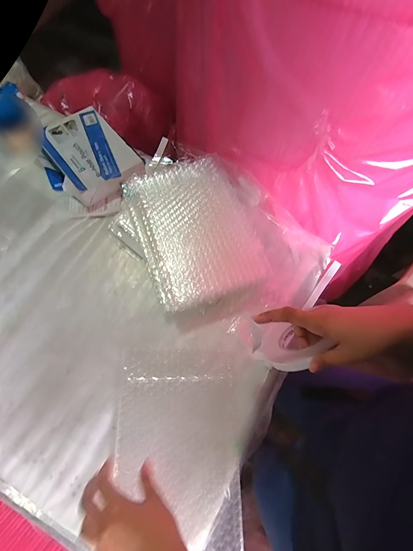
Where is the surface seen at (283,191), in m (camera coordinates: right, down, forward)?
(0.151, -0.164, 0.588)

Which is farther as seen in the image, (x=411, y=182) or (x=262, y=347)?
(x=411, y=182)

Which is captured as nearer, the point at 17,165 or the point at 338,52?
the point at 338,52

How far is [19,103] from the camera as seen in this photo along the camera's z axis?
68.0 cm

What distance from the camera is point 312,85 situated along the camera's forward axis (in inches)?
15.86

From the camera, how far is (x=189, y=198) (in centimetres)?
60.2

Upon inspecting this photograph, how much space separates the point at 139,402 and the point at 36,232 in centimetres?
40.2

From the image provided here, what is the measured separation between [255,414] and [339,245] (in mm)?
414

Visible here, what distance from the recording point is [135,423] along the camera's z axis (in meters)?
0.477

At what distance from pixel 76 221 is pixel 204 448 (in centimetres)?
48.7

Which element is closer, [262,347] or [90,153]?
[262,347]

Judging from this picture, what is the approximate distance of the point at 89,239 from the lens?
0.601 meters

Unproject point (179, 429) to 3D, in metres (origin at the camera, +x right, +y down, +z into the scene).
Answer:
(-0.043, 0.243, 0.475)

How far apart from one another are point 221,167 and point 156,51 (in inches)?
26.17

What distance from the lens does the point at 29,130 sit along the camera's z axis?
681mm

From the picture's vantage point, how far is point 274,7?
1.154 feet

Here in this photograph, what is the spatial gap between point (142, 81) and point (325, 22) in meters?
1.018

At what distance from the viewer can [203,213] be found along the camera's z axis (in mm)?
589

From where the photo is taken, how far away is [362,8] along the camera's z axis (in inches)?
12.32

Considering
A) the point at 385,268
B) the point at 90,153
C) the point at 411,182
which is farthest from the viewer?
the point at 385,268

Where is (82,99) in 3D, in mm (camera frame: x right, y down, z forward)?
(-450, -641, 1092)

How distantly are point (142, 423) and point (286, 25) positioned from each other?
0.583 meters

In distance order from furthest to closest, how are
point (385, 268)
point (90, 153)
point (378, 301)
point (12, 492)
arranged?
point (385, 268) > point (378, 301) > point (90, 153) > point (12, 492)
